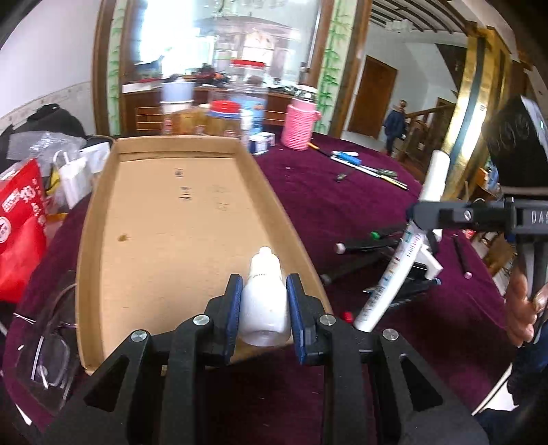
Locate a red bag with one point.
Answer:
(21, 226)

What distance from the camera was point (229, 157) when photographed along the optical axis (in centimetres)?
34.2

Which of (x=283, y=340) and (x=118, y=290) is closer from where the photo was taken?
(x=283, y=340)

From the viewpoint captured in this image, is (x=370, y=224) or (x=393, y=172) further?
(x=393, y=172)

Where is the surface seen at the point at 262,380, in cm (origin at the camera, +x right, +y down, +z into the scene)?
(0.0, 13.2, 14.5)

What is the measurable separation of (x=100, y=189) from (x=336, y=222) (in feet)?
1.135

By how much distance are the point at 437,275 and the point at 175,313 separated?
1.297ft

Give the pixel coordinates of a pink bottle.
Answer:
(300, 127)

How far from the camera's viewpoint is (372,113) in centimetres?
391.3

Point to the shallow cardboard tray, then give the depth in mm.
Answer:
(164,240), 203 mm

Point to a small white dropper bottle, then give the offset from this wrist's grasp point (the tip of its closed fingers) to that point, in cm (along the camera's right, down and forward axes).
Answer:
(264, 301), offset (0.1, 0.2, -3.3)

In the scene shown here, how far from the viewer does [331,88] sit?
1.183 m

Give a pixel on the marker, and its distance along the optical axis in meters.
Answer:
(401, 253), 0.121 meters

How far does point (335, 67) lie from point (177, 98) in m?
1.260

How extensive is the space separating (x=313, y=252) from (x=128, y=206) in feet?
0.797

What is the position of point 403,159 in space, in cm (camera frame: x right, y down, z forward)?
(232.7, -109.5, 282.1)

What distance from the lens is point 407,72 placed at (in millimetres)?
3105

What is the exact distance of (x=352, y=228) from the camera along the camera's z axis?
0.329 meters

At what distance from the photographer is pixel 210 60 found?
3.410 feet

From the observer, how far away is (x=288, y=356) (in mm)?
165

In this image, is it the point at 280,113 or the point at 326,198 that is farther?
the point at 280,113

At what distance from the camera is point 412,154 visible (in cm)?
280.0
